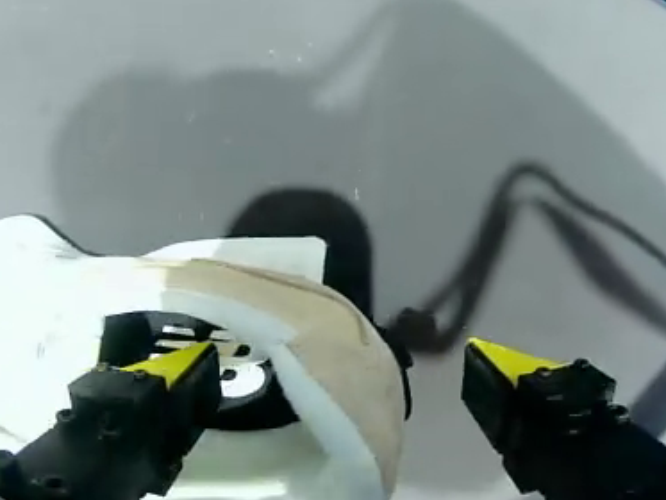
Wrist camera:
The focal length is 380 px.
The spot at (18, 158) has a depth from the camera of 0.153 metres.
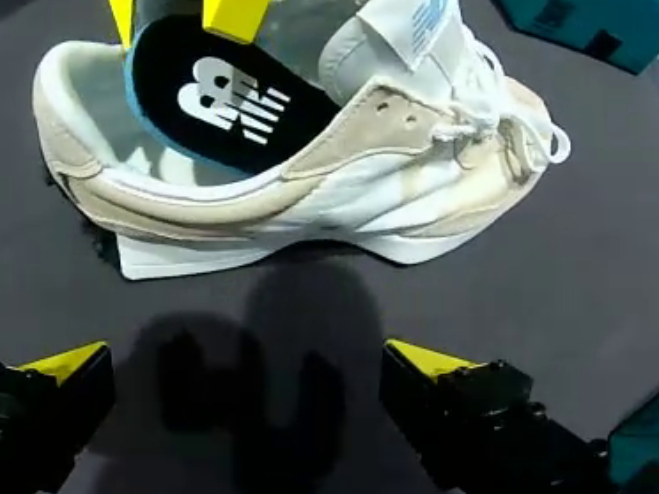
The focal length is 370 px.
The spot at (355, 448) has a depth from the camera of 0.186 metres.
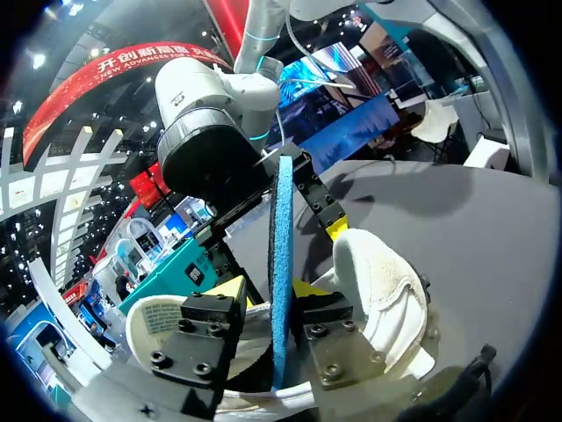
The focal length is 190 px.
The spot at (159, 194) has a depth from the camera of 5.648 metres.
